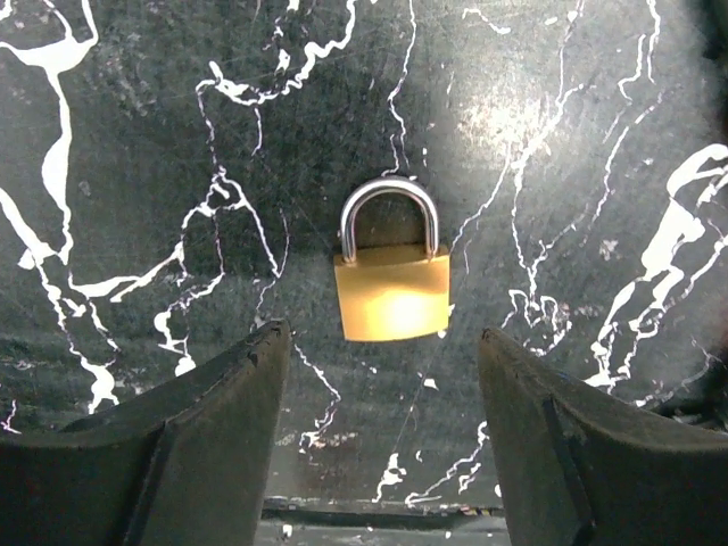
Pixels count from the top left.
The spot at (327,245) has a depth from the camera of 0.16 m.
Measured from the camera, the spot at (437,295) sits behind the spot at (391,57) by 0.03 m.
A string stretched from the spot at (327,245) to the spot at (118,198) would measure 0.06 m.
